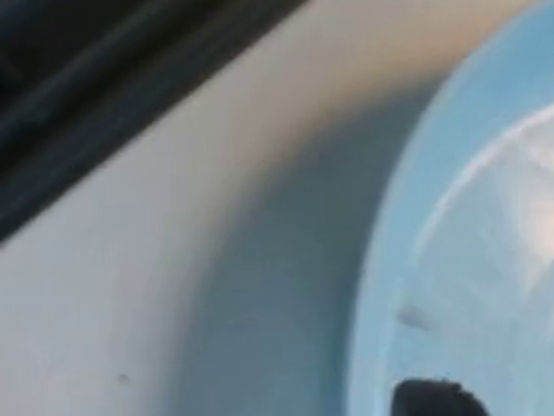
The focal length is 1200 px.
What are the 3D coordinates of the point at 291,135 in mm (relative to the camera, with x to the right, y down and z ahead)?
(2, -12, 197)

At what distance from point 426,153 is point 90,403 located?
0.224 feet

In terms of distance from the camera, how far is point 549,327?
201 mm

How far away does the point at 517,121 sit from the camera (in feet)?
0.695

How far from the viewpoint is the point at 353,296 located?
19.0 centimetres

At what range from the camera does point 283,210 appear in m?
0.192

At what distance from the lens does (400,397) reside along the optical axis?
0.362 ft

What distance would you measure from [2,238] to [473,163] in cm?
8.1

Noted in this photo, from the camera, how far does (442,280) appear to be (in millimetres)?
197

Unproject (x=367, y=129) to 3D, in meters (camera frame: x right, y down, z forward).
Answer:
(0.015, -0.013, 0.203)

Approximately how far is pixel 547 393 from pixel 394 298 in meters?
0.030

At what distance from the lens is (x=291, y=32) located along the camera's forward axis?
20.4 centimetres

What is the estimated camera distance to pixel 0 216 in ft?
0.571

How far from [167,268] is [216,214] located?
13 mm

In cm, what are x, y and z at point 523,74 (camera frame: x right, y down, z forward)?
(4.2, -2.3, 21.0)

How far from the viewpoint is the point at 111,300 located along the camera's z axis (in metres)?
0.177

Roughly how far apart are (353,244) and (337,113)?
2.3 centimetres

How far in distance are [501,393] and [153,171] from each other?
0.216 ft
